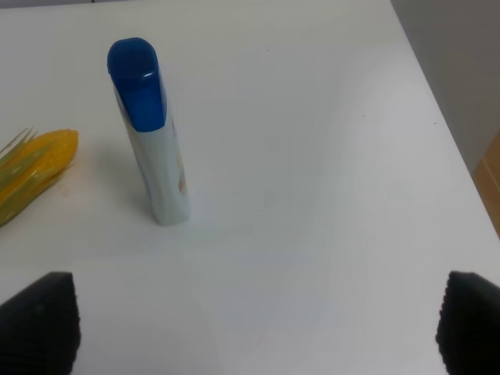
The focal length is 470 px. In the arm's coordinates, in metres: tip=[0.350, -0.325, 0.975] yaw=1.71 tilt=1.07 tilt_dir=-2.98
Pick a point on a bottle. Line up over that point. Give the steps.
Bottle: pixel (149, 132)
Going straight down, the gripper lands: below the picture
Error right in the picture ≈ -0.074 m
Error up in the picture ≈ 0.182 m
Picture right, in the arm's axes = (cos(yaw), sin(yaw)) = (cos(1.71), sin(1.71)) = (-0.139, 0.990)
Picture up, in the arm's axes = (-sin(yaw), cos(yaw)) = (-0.990, -0.139)
Move = error right × picture right + error up × picture up = -0.074 × (-0.139, 0.990) + 0.182 × (-0.990, -0.139) = (-0.170, -0.099) m
Goal = tip + move = (0.350, -0.325) + (-0.170, -0.099) = (0.180, -0.424) m
Distance to move = √((-0.170)² + (-0.099)²) = 0.197 m
Lined up already (within 0.02 m)? 0.197 ≥ 0.02, so no
